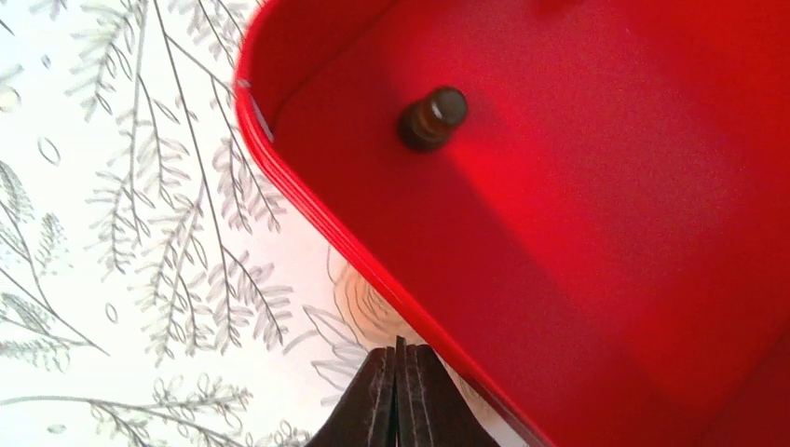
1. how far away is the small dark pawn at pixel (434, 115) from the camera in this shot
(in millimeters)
~106 mm
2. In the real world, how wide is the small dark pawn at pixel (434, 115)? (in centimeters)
~1.3 cm
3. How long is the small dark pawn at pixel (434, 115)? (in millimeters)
~21 mm
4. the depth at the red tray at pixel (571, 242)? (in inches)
~5.1 in
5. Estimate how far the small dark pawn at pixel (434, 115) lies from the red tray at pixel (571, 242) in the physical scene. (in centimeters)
~6.3 cm
